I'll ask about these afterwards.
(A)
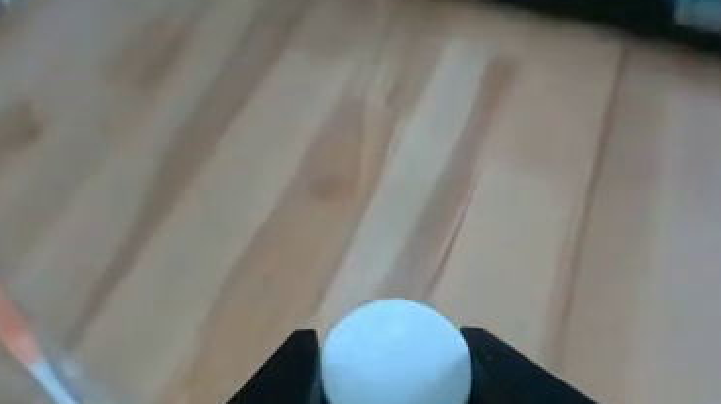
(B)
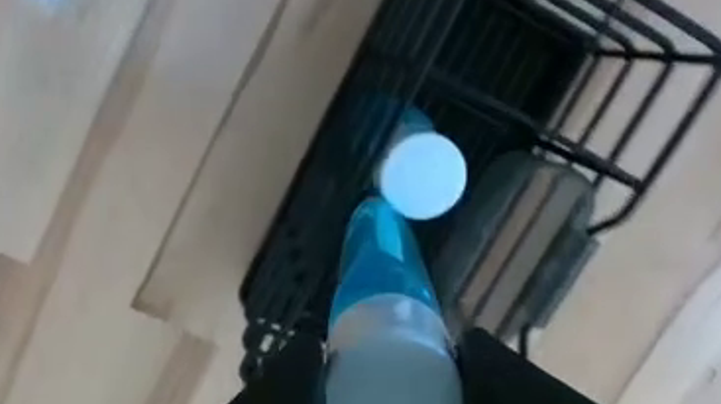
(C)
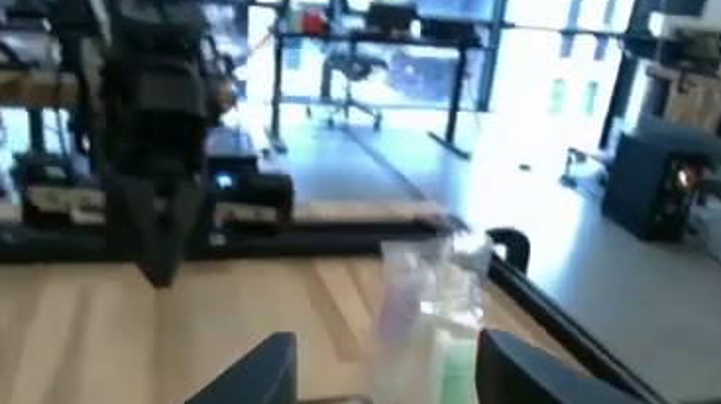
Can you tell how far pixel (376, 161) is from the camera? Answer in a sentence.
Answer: Seen from the camera, pixel (376, 161) lies at a depth of 399.3 cm.
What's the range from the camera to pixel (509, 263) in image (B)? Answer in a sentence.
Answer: Along the camera's viewing axis, pixel (509, 263) in image (B) is 19.2 cm out.
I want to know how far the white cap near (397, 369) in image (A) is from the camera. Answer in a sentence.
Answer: In camera coordinates, the white cap near (397, 369) in image (A) has a depth of 9.3 cm.
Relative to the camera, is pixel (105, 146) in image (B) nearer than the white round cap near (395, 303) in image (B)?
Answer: no
